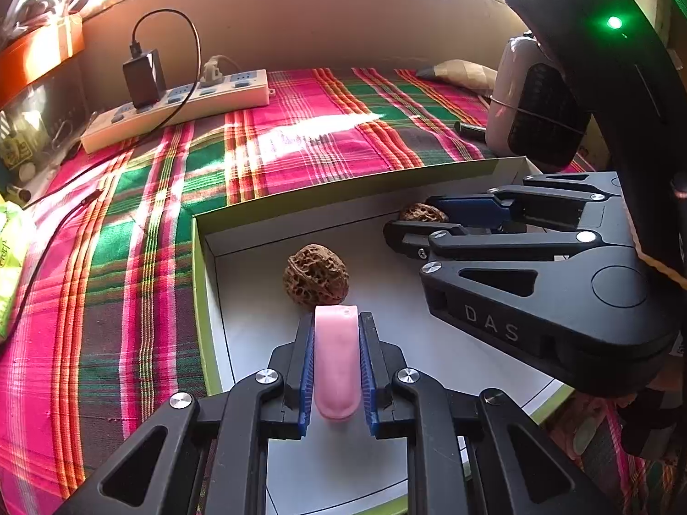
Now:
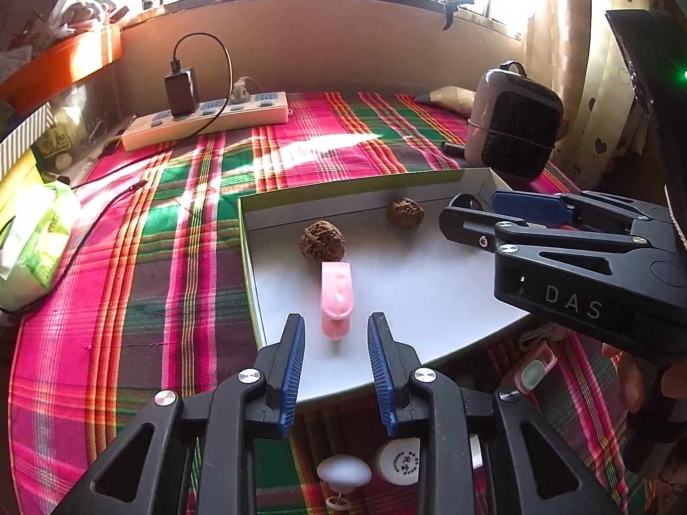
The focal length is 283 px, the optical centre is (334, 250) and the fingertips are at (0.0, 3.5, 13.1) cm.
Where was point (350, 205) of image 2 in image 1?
[351, 213]
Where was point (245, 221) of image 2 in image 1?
[208, 246]
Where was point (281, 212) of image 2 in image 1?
[256, 230]
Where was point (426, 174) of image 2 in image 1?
[447, 168]
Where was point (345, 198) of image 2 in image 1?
[344, 203]
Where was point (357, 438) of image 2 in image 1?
out of view
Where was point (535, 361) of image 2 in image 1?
[588, 419]
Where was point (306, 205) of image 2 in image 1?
[290, 217]
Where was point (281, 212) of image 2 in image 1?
[255, 230]
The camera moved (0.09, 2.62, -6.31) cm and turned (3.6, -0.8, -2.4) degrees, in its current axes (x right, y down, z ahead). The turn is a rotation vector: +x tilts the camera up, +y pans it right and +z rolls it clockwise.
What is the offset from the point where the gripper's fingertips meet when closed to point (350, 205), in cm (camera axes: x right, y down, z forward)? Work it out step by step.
In image 1: (351, 213)
Lens distortion: small
Corrected for the turn = (351, 213) rotated by (-3.6, 0.8, 2.4) degrees = (356, 232)
Disparity in y = 232 − 205 = 27 px
Pixels from centre = 232 − 250 = -18 px
Depth = (focal length × move down − pixels from centre × move ahead) / disparity = (283 × 2.62 − (-18) × (-6.31)) / 27 = (741.46 − 113.58) / 27 = 627.88 / 27 = 23.3 cm
Right of the camera = (x − centre x) × depth / focal length = (350 − 334) × 23.3 / 283 = 1.3 cm
Down from the camera = (y − centre y) × depth / focal length = (205 − 250) × 23.3 / 283 = -3.7 cm
From the fingertips = (right, down, depth) − fingertips = (1.3, -3.7, 23.3) − (0.0, 3.5, 13.1) = (1.3, -7.2, 10.2) cm
Between the fingers? no
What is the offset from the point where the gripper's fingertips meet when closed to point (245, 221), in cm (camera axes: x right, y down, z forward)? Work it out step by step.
In image 1: (208, 246)
Lens distortion: small
Corrected for the turn = (208, 246) rotated by (-3.6, 0.8, 2.4) degrees = (213, 259)
Disparity in y = 259 − 221 = 38 px
Pixels from centre = 259 − 250 = 9 px
Depth = (focal length × move down − pixels from centre × move ahead) / disparity = (283 × 2.62 − 9 × (-6.31)) / 38 = (741.46 − (-56.79)) / 38 = 798.25 / 38 = 21.0 cm
Right of the camera ≈ -6.8 cm
Down from the camera ≈ -2.2 cm
From the fingertips = (right, down, depth) − fingertips = (-6.8, -2.2, 21.0) − (0.0, 3.5, 13.1) = (-6.8, -5.7, 7.9) cm
Between the fingers? no
